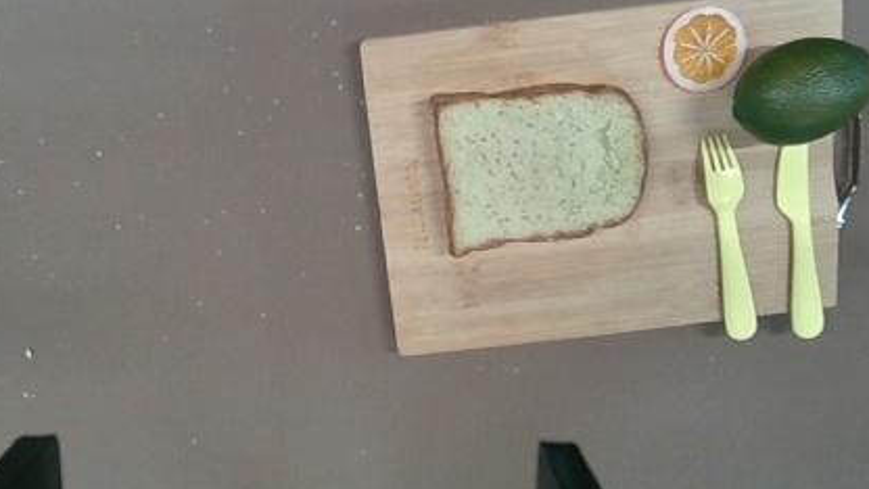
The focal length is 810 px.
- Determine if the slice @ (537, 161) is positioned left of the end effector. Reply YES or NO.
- NO
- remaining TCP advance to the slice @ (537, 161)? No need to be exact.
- 396mm
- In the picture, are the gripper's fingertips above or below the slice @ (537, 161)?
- below
